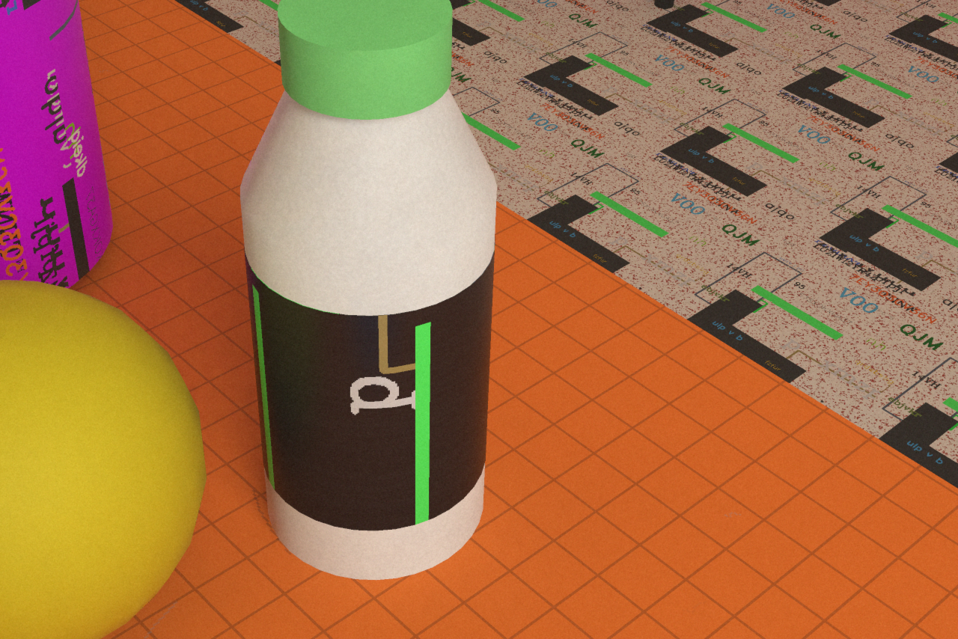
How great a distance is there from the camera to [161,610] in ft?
0.973

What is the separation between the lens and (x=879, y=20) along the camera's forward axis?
81.29 inches

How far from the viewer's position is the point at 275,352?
275 mm

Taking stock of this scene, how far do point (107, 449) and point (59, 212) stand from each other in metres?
0.121

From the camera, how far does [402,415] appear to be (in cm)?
27.7

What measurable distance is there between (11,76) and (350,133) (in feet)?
0.387

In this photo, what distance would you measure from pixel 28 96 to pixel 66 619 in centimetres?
13.4

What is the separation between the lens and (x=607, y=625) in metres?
0.297

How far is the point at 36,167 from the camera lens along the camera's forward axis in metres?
0.345

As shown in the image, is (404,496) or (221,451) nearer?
(404,496)

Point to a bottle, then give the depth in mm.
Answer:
(370, 290), 257 mm

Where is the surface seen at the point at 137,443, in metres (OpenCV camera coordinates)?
(-0.061, 0.022, 0.258)

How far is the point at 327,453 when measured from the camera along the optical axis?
0.930 ft

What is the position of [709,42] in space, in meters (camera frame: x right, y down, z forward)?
(0.317, -0.382, 1.999)

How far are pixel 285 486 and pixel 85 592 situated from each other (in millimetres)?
53

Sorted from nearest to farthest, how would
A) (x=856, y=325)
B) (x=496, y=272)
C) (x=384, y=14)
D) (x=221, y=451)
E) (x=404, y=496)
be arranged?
1. (x=384, y=14)
2. (x=404, y=496)
3. (x=221, y=451)
4. (x=496, y=272)
5. (x=856, y=325)

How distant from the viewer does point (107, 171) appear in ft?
1.390

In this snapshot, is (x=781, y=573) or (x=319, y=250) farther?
(x=781, y=573)
